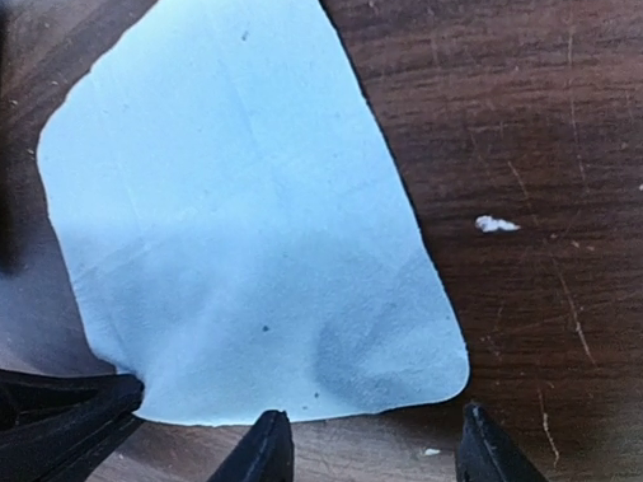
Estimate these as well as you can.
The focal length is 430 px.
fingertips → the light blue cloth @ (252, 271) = 2 inches.
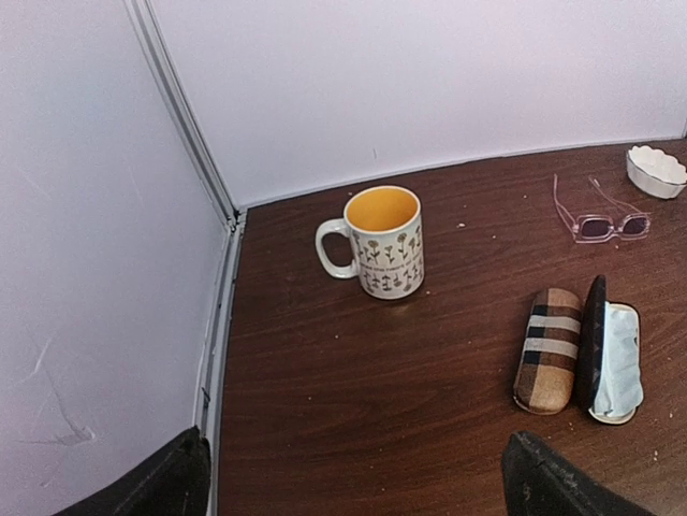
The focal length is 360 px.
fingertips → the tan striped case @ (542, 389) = 11 inches.
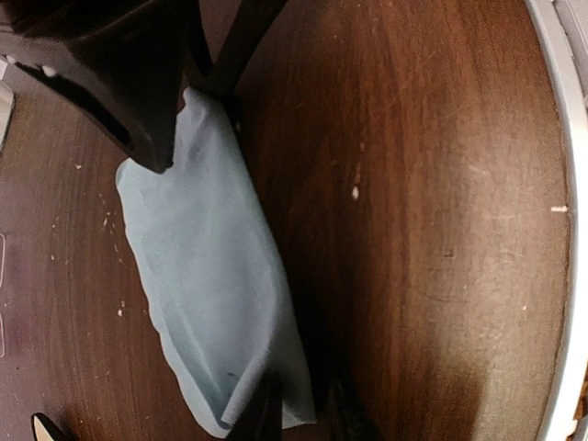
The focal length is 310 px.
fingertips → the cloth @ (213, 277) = 2 inches.
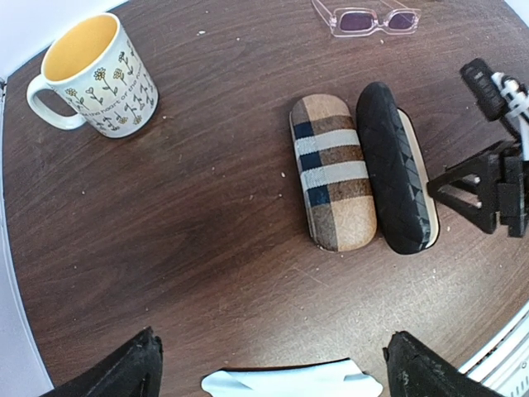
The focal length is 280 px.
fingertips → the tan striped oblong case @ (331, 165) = 7 inches.
